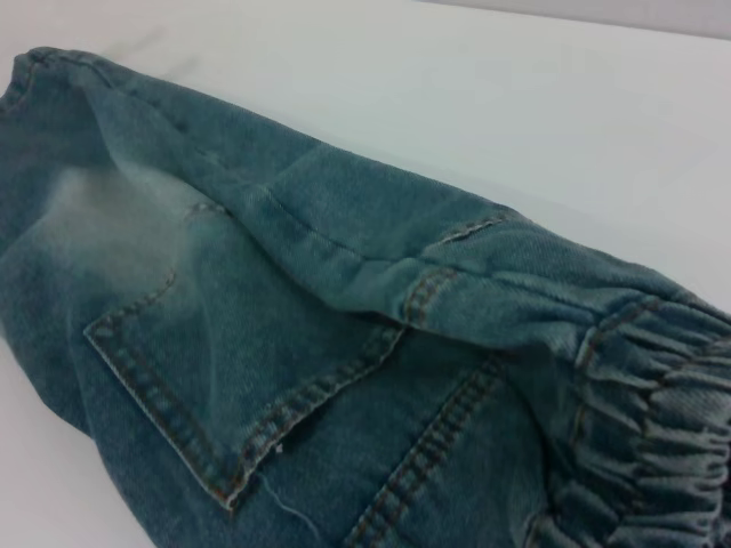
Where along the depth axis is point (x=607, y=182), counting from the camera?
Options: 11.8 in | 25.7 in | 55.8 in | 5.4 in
11.8 in
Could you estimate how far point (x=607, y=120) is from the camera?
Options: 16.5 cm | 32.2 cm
32.2 cm
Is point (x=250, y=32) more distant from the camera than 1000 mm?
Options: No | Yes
No
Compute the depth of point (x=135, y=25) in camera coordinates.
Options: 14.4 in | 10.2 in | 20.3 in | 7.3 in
20.3 in
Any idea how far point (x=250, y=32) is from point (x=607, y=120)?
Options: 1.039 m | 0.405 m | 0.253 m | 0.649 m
0.253 m
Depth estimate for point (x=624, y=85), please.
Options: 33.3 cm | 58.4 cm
33.3 cm
